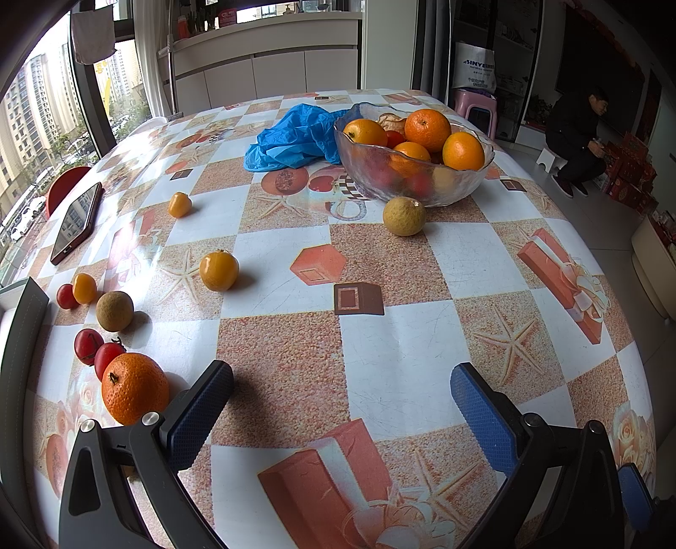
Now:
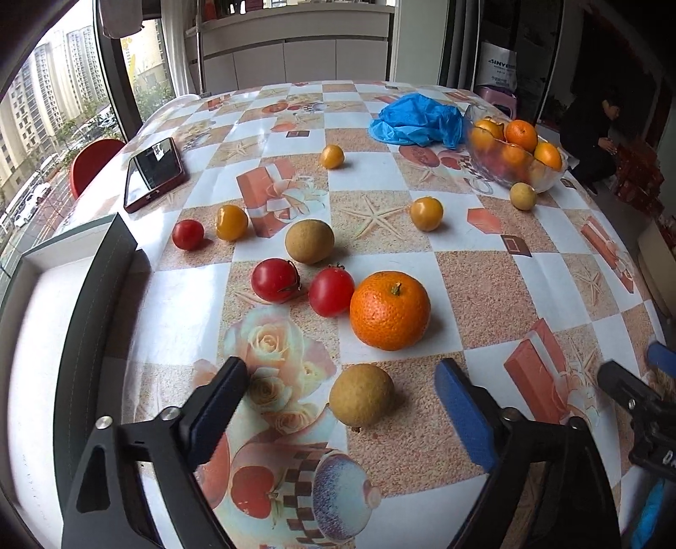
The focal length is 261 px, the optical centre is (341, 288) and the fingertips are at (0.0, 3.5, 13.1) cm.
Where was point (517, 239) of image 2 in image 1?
[365, 287]
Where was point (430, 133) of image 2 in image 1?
[305, 149]
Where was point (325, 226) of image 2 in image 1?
[122, 297]
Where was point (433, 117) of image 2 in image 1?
[305, 130]
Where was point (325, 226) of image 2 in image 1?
[122, 298]
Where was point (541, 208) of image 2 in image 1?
[448, 228]
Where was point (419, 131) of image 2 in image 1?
[288, 151]
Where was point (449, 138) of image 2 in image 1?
[329, 151]
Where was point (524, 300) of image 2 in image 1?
[328, 391]
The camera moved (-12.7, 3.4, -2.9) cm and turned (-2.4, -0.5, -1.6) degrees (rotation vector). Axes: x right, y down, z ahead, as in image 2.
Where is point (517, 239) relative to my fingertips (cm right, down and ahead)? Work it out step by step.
In image 1: (365, 287)
Lens distortion: too large to triangulate
Depth by eye ≈ 17.4 cm
Right of the camera ≈ 14.3 cm
Down from the camera ≈ -4.0 cm
Offset = (right, down, depth) - fingertips = (14.3, -4.0, 17.4) - (0.0, 3.5, 13.1) = (14.3, -7.5, 4.3) cm
If I closed now, would that point be between the fingertips? no
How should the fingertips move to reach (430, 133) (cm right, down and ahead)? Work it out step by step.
In image 1: (305, 149)
Lens distortion: too large to triangulate
Depth by eye ≈ 24.0 cm
Right of the camera ≈ 9.9 cm
Down from the camera ≈ -17.2 cm
Offset = (right, down, depth) - fingertips = (9.9, -17.2, 24.0) - (0.0, 3.5, 13.1) = (9.9, -20.7, 10.9) cm
If I closed now, would that point be between the fingertips? no
